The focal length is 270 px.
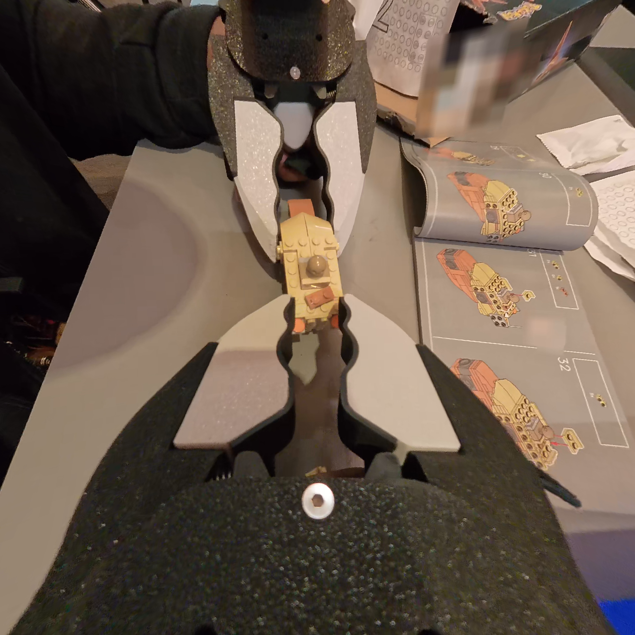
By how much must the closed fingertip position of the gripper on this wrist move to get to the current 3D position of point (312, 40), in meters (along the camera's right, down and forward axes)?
(-0.003, -0.147, 0.006)

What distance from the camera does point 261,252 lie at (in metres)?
0.22

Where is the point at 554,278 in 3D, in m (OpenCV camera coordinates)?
(0.190, -0.031, 0.213)

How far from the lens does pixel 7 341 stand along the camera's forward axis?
170 mm

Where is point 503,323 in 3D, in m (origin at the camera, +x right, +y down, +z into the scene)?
(0.136, 0.004, 0.195)

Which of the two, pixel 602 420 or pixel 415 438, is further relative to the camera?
pixel 602 420

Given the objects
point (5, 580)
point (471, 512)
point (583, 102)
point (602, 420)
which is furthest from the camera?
point (583, 102)

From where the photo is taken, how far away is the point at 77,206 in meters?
0.22

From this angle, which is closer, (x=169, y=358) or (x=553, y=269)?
(x=169, y=358)

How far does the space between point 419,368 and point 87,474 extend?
7.32 inches

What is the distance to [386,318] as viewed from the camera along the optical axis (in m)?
0.11

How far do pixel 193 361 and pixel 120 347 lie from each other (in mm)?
132

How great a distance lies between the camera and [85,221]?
0.743ft

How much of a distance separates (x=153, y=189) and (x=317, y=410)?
0.24 m

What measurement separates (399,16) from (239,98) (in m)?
0.26

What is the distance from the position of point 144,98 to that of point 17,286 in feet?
0.64

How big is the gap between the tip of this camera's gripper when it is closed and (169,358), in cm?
11.0

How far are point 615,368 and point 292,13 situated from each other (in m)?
0.30

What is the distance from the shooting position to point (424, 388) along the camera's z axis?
0.08 meters

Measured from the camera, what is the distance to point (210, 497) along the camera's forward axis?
1.96 inches

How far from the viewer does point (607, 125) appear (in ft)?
0.92

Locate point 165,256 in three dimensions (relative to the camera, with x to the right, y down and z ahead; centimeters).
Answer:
(-12.2, -4.9, 21.3)

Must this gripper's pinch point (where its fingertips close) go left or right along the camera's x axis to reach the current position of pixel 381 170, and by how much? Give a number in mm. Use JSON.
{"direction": "right", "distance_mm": 64}

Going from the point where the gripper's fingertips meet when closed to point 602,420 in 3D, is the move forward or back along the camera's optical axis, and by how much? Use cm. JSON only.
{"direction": "forward", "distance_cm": 2.5}

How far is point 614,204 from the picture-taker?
0.770ft

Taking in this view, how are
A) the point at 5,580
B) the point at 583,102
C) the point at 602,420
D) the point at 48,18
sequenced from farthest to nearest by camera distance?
the point at 583,102 → the point at 48,18 → the point at 602,420 → the point at 5,580
